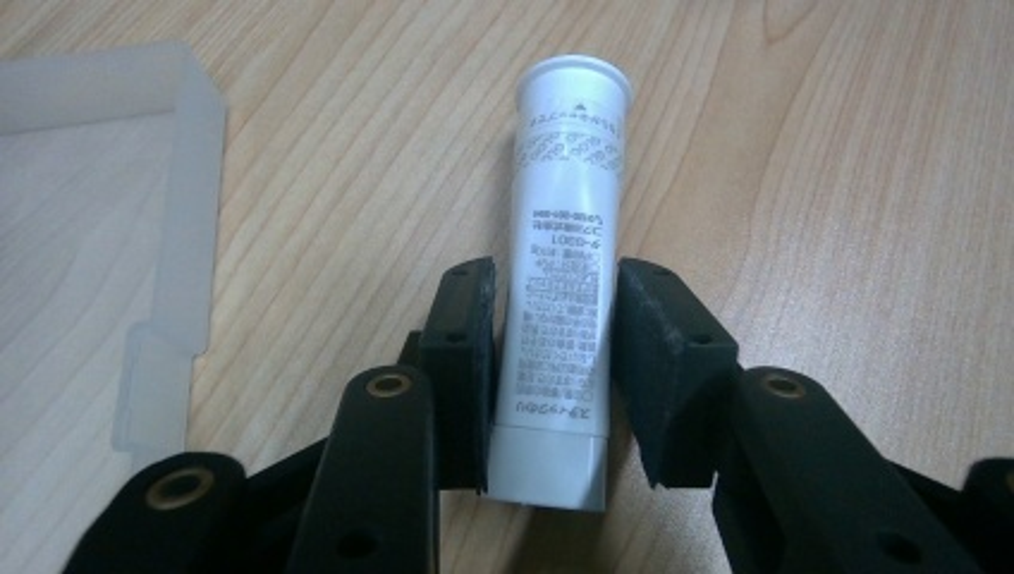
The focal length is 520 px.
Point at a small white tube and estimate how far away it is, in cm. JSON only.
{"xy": [551, 426], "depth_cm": 7.8}
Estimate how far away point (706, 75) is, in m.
0.138
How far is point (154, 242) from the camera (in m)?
0.122
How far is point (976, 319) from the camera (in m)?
0.110
